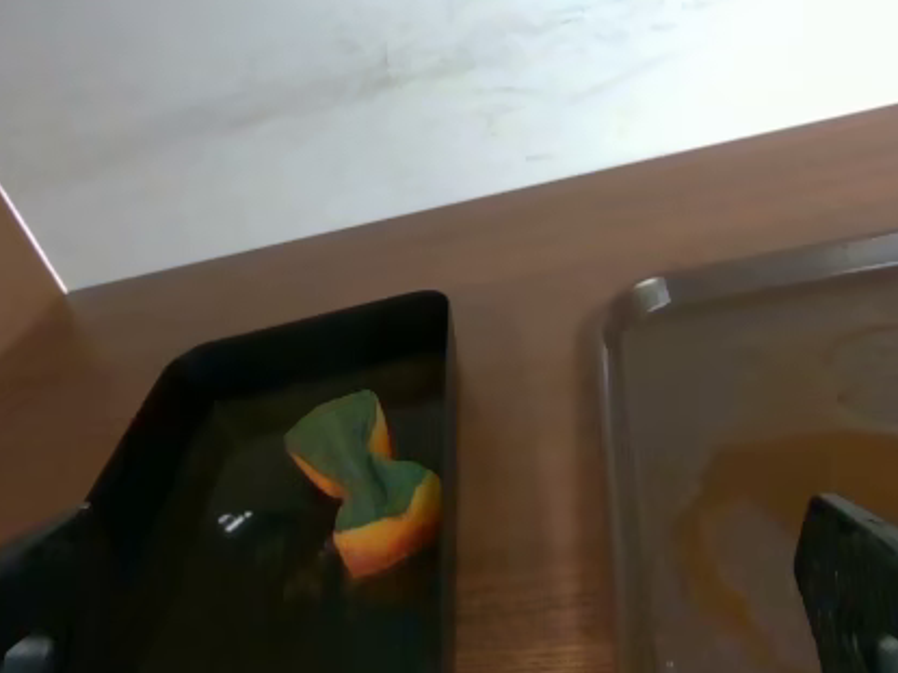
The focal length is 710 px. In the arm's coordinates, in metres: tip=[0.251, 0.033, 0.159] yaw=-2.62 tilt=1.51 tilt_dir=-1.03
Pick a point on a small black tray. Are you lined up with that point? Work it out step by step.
Small black tray: pixel (185, 581)
Where the gripper would land if it went straight down: below the image
Error right in the image ≈ -0.182 m
Error up in the image ≈ 0.153 m
Image right, in the arm's axes = (cos(yaw), sin(yaw)) = (cos(-2.62), sin(-2.62)) = (-0.867, -0.498)
Image up, in the arm's axes = (-sin(yaw), cos(yaw)) = (0.498, -0.867)
Move = error right · image right + error up · image up = -0.182 · (-0.867, -0.498) + 0.153 · (0.498, -0.867) = (0.234, -0.042) m
Target = tip + move = (0.251, 0.033) + (0.234, -0.042) = (0.485, -0.009) m
Distance to move = √(0.234² + (-0.042)²) = 0.238 m
Lined up (within 0.02 m)? 0.238 ≥ 0.02, so no
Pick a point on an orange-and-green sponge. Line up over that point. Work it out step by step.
Orange-and-green sponge: pixel (386, 490)
Where the gripper would land if it went straight down: below the image
Error right in the image ≈ -0.073 m
Error up in the image ≈ 0.158 m
Image right, in the arm's axes = (cos(yaw), sin(yaw)) = (cos(-2.62), sin(-2.62)) = (-0.867, -0.498)
Image up, in the arm's axes = (-sin(yaw), cos(yaw)) = (0.498, -0.867)
Move = error right · image right + error up · image up = -0.073 · (-0.867, -0.498) + 0.158 · (0.498, -0.867) = (0.142, -0.101) m
Target = tip + move = (0.251, 0.033) + (0.142, -0.101) = (0.393, -0.068) m
Distance to move = √(0.142² + (-0.101)²) = 0.174 m
Lined up before moving (within 0.02 m)? 0.174 ≥ 0.02, so no
